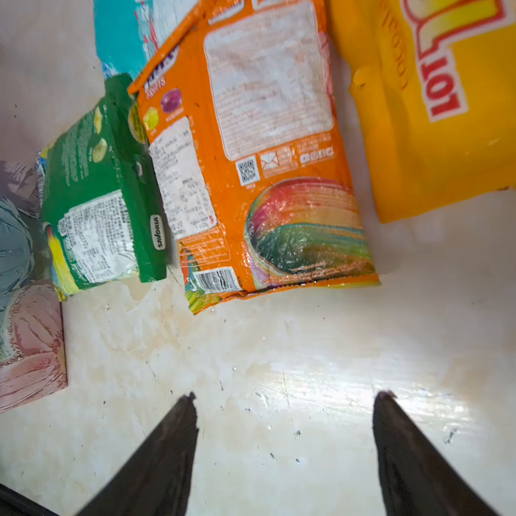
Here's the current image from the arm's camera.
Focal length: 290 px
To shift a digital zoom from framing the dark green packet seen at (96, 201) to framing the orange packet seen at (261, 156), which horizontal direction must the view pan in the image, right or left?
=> right
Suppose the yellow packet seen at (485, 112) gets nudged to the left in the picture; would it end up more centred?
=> yes
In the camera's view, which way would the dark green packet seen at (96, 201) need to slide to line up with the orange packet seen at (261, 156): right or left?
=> right
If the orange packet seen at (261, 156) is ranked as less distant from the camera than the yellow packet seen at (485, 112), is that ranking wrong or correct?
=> wrong
